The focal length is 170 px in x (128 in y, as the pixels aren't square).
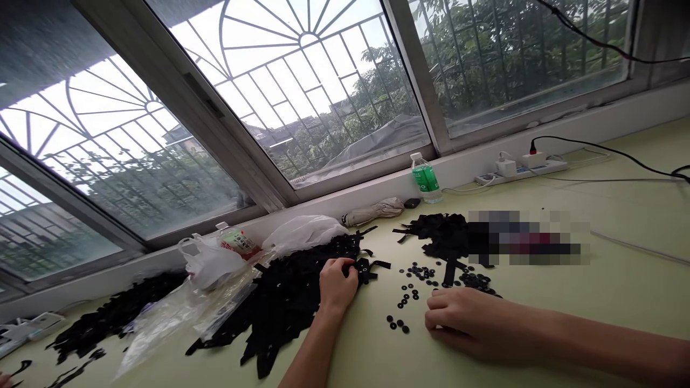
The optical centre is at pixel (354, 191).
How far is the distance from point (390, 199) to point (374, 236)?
0.176m

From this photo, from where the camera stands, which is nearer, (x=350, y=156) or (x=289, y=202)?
(x=289, y=202)

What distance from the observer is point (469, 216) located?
43.5 cm

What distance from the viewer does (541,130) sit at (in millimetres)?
610

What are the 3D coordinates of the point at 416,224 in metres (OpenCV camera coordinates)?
(0.176, 0.124, 0.491)

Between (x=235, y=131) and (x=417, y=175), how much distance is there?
688 mm

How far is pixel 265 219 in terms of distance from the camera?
2.244 feet

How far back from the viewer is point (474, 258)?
32.7 cm

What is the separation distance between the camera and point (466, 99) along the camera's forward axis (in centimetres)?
148.1

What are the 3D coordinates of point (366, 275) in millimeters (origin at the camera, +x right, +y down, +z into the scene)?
(26, 239, 373)

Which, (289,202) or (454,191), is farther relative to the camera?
(289,202)

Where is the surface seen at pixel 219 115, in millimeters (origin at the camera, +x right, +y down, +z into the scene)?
(-483, -365, 617)

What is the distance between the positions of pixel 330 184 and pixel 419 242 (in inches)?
18.39

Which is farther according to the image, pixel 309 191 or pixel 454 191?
pixel 309 191

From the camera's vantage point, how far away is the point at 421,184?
0.567 m

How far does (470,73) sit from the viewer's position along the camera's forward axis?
1.253m

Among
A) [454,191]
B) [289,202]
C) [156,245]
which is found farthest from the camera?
[156,245]

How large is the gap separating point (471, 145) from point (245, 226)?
99.1cm

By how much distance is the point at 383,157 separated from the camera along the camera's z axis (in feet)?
2.766

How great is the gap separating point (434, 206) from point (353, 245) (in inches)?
12.10

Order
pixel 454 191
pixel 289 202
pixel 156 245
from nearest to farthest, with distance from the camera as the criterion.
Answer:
pixel 454 191, pixel 289 202, pixel 156 245

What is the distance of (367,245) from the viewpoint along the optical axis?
0.481 meters

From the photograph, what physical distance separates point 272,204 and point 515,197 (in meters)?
0.825
